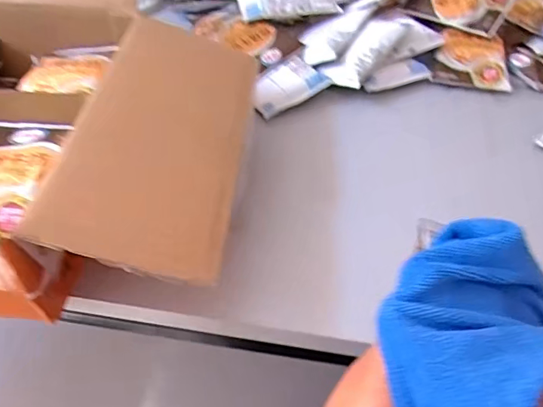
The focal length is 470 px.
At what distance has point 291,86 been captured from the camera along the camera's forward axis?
22.38 inches

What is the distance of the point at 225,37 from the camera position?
604mm

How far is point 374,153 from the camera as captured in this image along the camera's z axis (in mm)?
534

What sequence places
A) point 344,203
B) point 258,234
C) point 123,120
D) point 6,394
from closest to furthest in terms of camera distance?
point 123,120
point 258,234
point 344,203
point 6,394

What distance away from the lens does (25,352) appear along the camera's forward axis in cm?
121.2

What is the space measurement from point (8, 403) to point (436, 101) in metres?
1.236

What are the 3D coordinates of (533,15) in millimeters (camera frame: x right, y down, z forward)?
(360, -259, 650)

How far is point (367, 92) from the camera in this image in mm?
592

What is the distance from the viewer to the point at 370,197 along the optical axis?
499 mm

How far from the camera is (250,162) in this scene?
1.395 feet

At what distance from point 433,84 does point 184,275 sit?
1.495 ft

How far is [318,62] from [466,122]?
0.636ft

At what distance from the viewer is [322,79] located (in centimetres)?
57.4

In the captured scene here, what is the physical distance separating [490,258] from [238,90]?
1.066ft

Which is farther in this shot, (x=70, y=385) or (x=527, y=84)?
(x=70, y=385)

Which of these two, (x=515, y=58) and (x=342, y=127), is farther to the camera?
(x=515, y=58)

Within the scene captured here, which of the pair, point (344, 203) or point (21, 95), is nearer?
point (21, 95)

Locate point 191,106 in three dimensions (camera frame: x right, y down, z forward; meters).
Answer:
(-0.074, -0.090, 0.440)

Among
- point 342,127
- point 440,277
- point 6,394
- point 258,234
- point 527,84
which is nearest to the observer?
point 440,277

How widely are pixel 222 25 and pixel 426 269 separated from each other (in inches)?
20.32

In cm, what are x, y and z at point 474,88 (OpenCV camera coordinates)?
(26.4, -15.0, 61.6)

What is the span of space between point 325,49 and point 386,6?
0.126 m

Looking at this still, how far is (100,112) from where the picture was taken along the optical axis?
389mm
